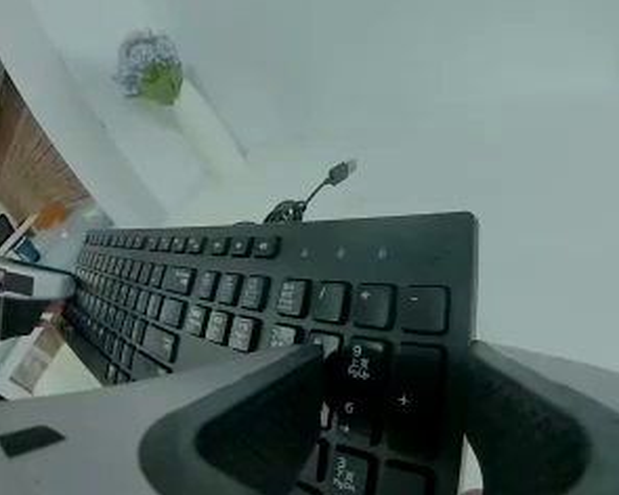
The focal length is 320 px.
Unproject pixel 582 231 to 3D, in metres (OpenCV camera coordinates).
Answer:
(0.220, -0.004, 0.200)

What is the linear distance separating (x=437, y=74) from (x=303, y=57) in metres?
0.223

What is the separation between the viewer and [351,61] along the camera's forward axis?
0.438 metres

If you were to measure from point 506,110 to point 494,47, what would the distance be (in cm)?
9.2

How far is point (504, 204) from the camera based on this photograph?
0.262 meters

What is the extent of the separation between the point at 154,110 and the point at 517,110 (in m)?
0.667

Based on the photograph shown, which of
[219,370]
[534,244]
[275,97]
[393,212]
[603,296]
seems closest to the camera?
[219,370]

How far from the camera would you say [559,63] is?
294mm

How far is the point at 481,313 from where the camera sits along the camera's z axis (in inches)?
8.43

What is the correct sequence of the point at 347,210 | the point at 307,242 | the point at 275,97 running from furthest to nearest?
the point at 275,97 > the point at 347,210 > the point at 307,242

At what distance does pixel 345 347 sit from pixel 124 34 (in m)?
0.721

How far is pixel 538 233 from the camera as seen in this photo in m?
0.224

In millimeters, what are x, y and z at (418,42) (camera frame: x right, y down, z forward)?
(142, -288, 369)

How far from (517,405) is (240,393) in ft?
0.241

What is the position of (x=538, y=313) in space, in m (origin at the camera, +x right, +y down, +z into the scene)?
(0.157, 0.054, 0.189)

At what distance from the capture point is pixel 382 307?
0.114 m

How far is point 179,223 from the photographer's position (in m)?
0.597

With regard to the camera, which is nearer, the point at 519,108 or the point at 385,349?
the point at 385,349

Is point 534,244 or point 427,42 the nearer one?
point 534,244

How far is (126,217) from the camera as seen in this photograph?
824 millimetres

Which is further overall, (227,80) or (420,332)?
(227,80)

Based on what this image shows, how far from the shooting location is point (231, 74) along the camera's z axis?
0.558m

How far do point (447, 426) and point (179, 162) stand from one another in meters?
0.697
